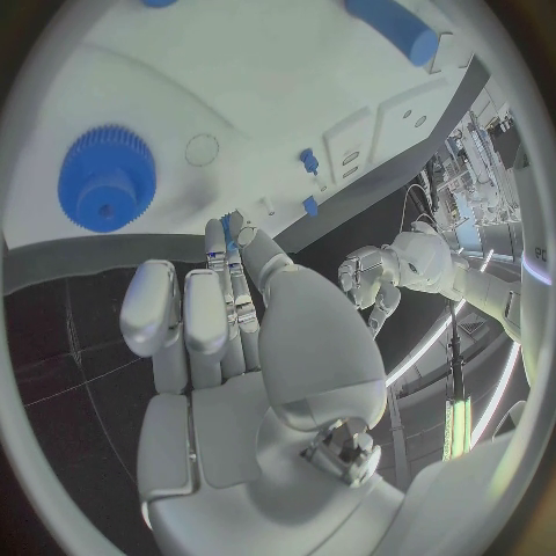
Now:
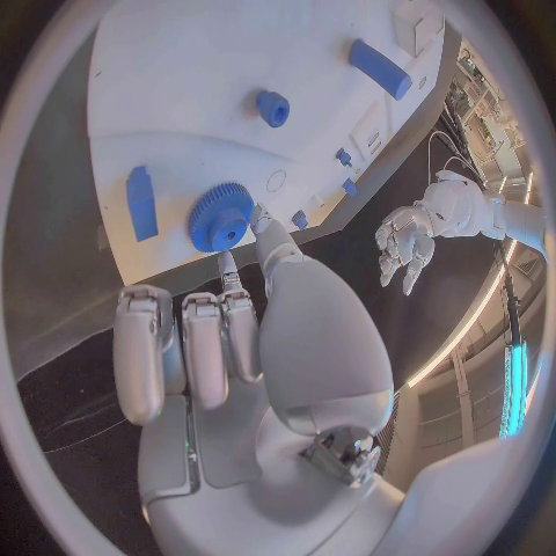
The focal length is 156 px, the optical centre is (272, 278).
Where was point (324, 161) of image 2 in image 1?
[284, 157]
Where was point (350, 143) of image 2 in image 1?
[321, 147]
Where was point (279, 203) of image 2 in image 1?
[210, 189]
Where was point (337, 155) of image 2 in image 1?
[302, 156]
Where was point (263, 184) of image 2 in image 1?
[181, 149]
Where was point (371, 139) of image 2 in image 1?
[347, 157]
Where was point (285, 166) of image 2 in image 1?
[220, 132]
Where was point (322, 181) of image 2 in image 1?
[277, 183]
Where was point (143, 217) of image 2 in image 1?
out of view
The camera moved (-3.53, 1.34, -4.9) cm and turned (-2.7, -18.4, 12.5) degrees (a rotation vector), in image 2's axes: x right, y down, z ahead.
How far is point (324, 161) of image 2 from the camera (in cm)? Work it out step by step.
In image 1: (284, 157)
Lens distortion: too large to triangulate
Depth by eye ≈ 16.7 cm
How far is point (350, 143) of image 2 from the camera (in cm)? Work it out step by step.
In image 1: (321, 147)
Lens distortion: too large to triangulate
Depth by eye ≈ 16.0 cm
